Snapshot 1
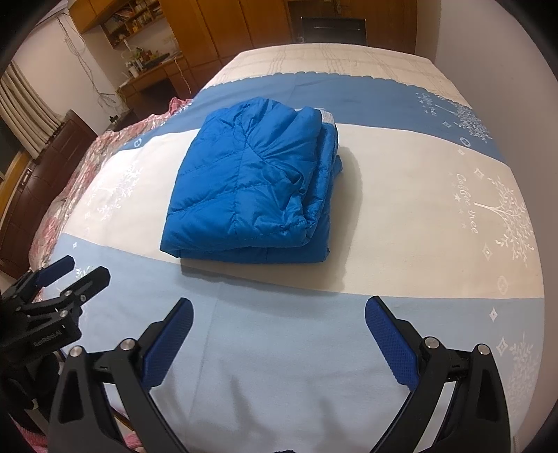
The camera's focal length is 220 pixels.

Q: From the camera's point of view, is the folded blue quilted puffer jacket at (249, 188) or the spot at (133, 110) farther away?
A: The spot at (133, 110)
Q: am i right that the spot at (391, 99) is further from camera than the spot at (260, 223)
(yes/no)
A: Yes
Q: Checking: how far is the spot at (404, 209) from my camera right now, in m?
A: 0.310 m
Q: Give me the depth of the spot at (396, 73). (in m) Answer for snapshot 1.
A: 0.514 m
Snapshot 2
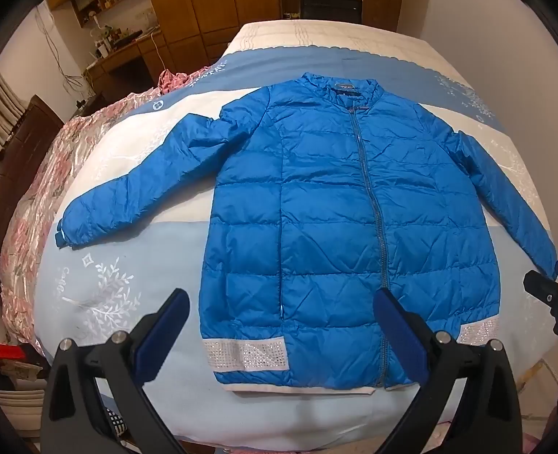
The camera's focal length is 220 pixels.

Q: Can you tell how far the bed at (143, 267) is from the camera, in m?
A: 0.312 m
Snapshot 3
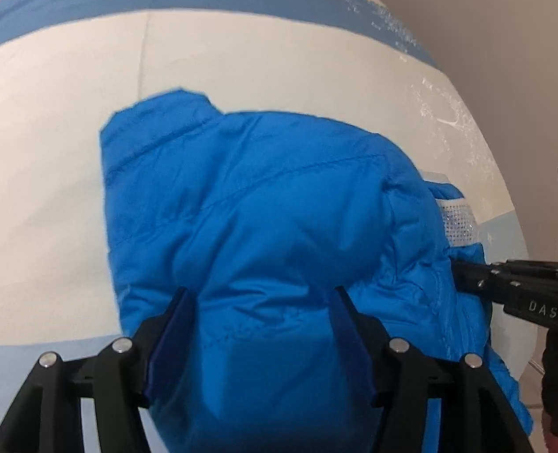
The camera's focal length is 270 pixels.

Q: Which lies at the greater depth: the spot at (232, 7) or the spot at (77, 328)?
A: The spot at (232, 7)
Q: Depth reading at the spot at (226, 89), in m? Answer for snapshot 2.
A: 0.466 m
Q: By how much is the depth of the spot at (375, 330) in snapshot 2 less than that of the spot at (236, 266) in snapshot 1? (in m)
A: 0.081 m
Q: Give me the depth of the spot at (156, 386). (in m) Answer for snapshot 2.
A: 0.227 m
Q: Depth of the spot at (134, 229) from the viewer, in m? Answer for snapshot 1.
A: 0.395 m
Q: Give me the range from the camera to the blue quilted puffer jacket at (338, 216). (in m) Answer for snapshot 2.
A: 0.283 m
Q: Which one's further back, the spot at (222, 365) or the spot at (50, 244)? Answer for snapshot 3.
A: The spot at (50, 244)
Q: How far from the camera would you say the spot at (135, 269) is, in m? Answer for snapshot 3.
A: 0.110 m
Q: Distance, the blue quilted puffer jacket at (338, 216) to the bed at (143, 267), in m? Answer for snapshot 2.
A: 0.311 m
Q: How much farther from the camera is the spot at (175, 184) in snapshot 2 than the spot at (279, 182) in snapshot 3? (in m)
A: 0.212 m
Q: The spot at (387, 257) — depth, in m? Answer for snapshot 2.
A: 0.255 m
